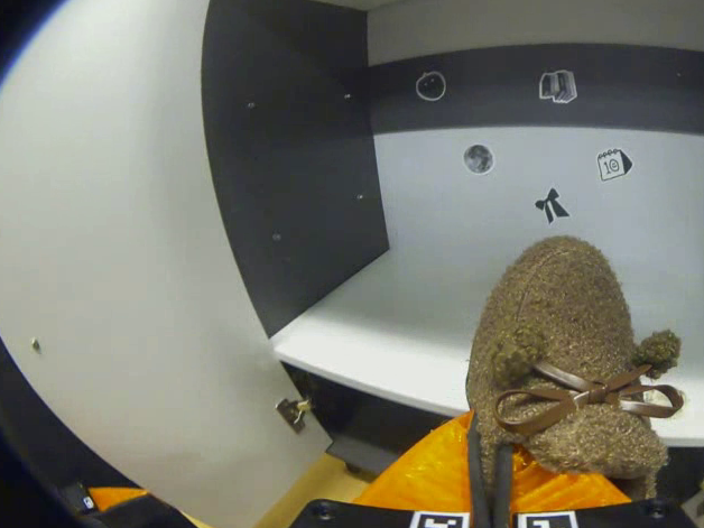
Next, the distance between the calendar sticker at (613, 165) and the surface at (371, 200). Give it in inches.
13.1 inches or so.
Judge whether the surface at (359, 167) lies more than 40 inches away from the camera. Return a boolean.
False
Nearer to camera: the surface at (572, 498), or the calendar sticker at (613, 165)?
Looks like the surface at (572, 498).
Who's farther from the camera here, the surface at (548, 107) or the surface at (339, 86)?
I think the surface at (339, 86).
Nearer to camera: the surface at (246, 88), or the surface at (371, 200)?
The nearer one is the surface at (246, 88).
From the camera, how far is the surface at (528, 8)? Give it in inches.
About 11.0 inches from the camera.
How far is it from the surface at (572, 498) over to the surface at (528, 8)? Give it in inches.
About 19.2 inches apart.
